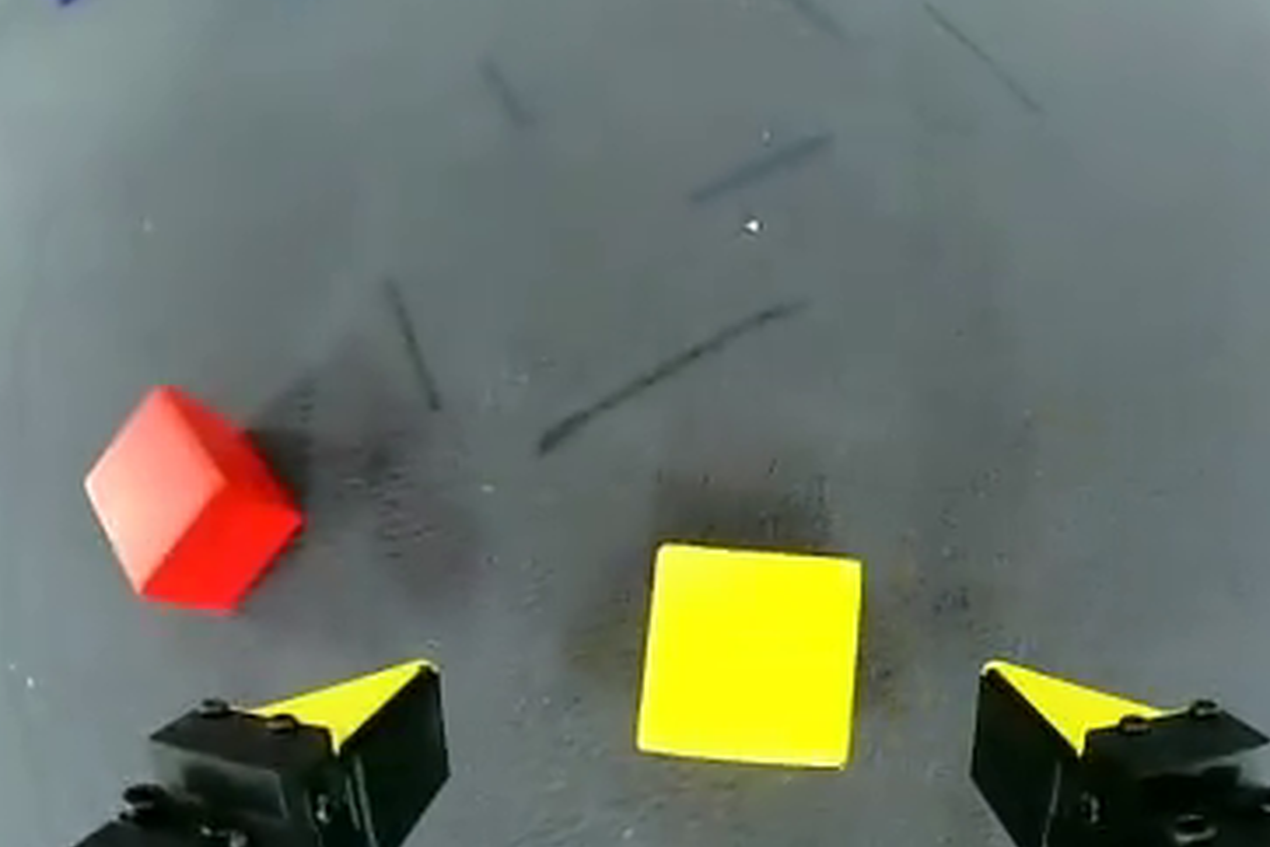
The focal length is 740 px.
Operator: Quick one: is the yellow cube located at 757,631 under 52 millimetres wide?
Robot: yes
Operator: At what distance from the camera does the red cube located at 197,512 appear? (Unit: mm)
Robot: 103 millimetres
